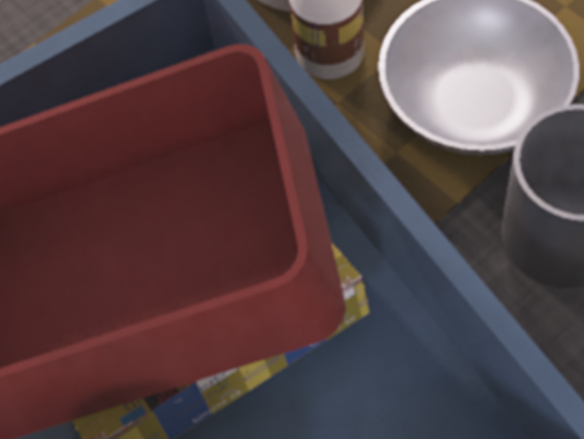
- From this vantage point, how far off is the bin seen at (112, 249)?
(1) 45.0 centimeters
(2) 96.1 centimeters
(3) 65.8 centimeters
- 3
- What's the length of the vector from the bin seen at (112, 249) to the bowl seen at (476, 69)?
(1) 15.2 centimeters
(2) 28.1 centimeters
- 2
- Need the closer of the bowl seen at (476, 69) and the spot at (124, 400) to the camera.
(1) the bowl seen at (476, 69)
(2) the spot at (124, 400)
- 2
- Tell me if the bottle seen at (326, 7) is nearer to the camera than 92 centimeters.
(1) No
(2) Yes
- 2
